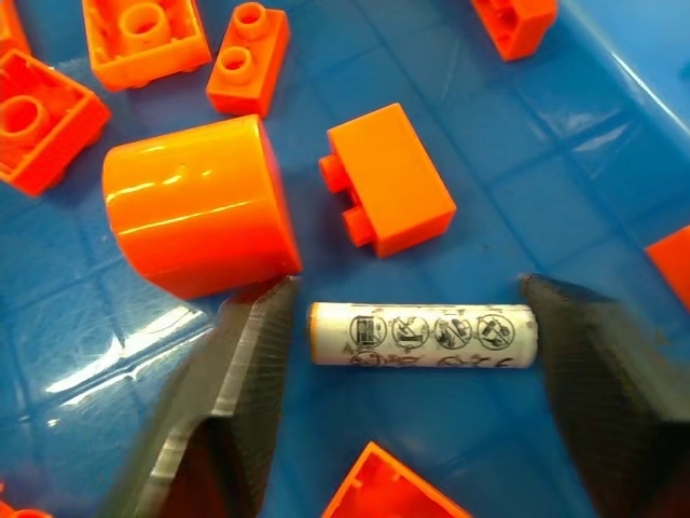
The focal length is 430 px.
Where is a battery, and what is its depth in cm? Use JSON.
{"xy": [487, 337], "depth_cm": 9.4}
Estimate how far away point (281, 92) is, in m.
0.127
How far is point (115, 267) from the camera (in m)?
0.114
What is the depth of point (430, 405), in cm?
9.9
